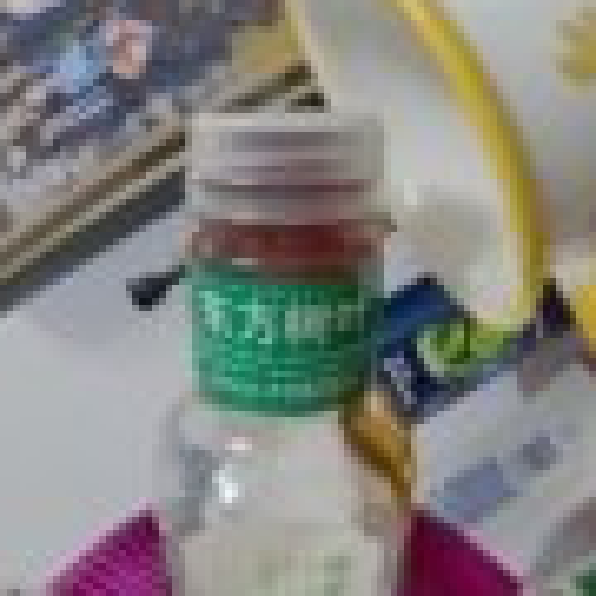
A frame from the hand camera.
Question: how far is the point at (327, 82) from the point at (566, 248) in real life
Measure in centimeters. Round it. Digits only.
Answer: 9

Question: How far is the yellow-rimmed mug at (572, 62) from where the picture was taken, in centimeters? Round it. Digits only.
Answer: 8

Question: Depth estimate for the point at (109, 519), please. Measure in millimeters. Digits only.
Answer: 498

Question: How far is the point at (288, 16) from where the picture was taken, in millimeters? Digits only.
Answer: 316

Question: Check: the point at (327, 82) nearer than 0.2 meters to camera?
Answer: Yes.

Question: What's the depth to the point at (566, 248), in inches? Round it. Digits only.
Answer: 4

